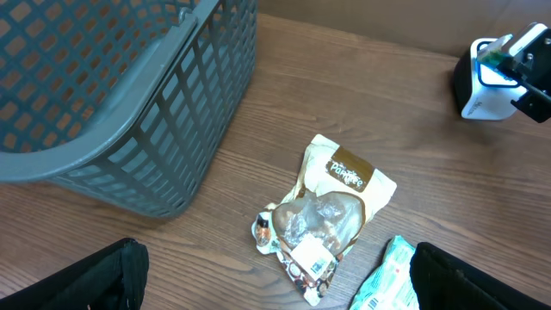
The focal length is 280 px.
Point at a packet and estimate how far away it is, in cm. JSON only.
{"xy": [306, 228], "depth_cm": 38.7}
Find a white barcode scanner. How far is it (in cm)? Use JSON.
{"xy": [496, 86], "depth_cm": 46.3}
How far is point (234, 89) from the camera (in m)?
0.441
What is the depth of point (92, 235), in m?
0.425
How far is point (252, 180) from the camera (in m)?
0.464
